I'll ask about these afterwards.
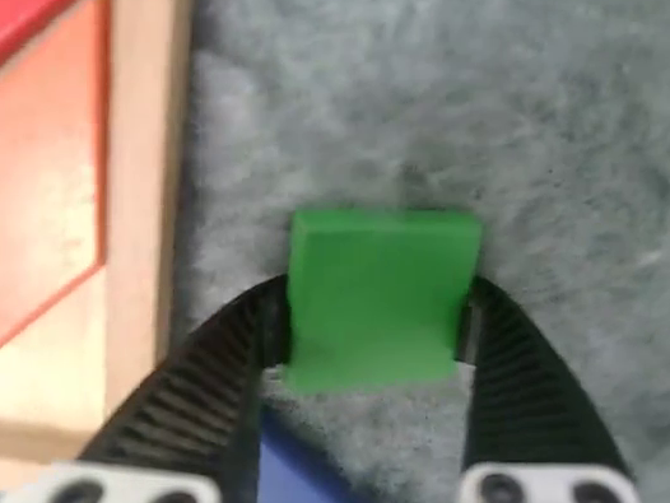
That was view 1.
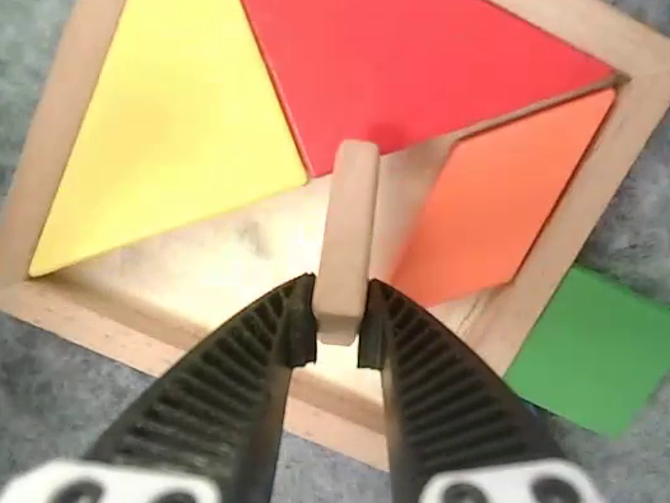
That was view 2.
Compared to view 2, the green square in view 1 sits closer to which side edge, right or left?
left
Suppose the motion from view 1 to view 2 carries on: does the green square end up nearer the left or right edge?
right
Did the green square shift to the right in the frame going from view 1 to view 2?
yes
